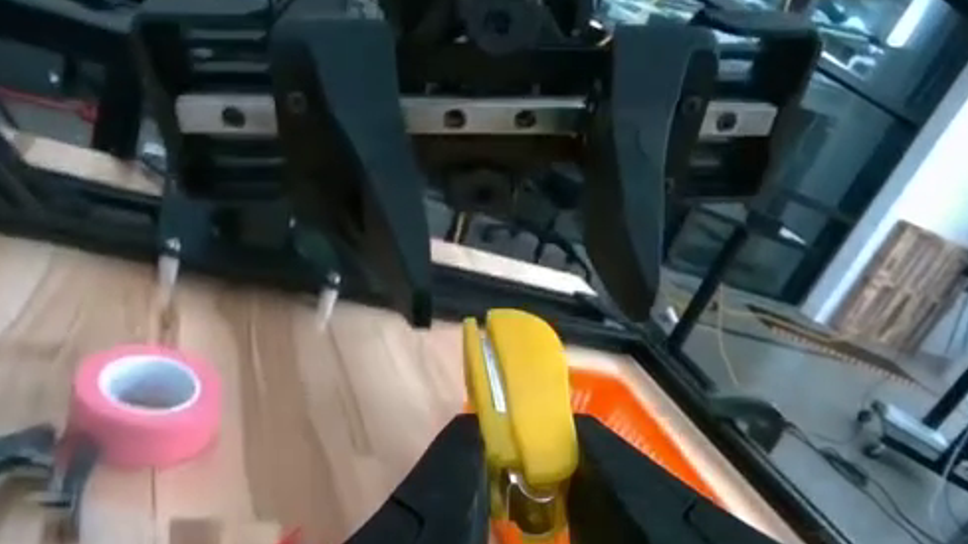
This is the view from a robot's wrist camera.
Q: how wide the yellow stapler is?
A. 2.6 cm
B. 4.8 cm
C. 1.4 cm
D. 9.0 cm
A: C
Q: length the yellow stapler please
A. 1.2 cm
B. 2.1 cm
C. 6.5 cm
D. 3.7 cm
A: D
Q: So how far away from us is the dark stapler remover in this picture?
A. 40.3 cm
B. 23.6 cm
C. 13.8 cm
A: B
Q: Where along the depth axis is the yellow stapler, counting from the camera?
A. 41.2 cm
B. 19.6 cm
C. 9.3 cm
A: C
